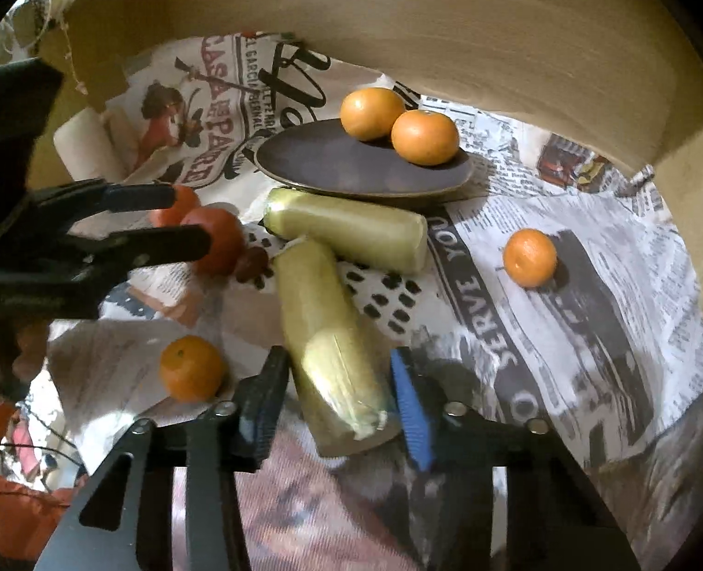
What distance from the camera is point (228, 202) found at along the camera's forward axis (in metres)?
0.236

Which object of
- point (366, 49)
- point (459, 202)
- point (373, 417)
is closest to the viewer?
point (373, 417)

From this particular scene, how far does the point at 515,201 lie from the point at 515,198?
12 mm

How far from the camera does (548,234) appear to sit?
190 mm

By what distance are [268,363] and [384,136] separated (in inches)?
9.78

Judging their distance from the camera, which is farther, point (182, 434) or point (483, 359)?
point (483, 359)

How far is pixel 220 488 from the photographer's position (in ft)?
0.152

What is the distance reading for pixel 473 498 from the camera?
0.045 metres

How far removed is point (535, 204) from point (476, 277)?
0.125 metres

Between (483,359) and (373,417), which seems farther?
(483,359)

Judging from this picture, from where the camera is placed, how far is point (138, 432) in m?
0.057

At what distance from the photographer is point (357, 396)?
0.096 meters

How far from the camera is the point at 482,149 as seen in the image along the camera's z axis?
0.936ft

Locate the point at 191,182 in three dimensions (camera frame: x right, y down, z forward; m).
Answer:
(-0.178, -0.116, 0.269)

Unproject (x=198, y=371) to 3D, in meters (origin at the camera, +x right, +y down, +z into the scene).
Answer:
(-0.071, 0.040, 0.116)

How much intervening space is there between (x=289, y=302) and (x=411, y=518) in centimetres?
11.3

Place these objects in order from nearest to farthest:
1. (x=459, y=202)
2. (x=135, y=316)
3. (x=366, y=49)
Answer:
(x=135, y=316) < (x=459, y=202) < (x=366, y=49)

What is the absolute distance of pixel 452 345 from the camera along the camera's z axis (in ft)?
0.476

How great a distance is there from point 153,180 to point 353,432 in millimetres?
352

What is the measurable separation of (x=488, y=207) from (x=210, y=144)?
1.117 ft

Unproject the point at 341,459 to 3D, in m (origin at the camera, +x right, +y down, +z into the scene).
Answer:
(-0.004, 0.076, 0.109)

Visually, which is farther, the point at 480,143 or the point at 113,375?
the point at 480,143

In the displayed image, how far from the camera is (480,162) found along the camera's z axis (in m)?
0.273
